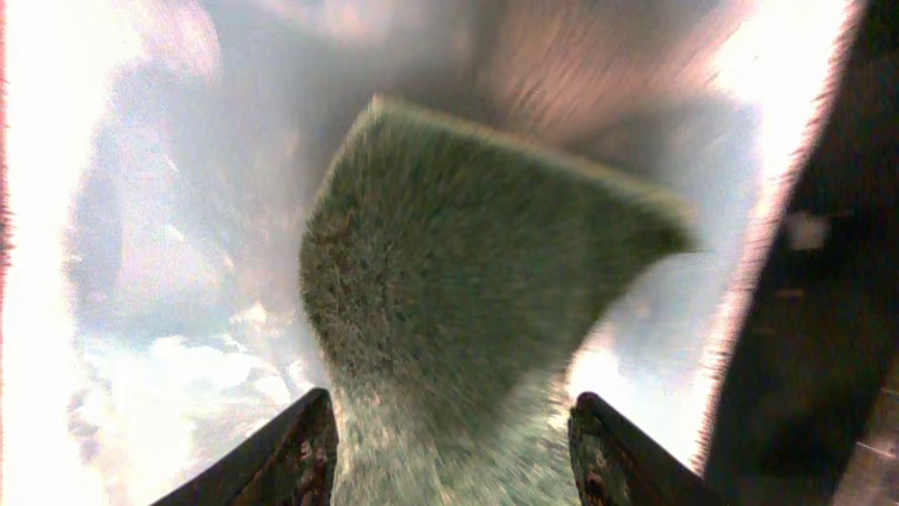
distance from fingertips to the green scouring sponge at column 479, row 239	39 mm
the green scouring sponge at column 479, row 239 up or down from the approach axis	up
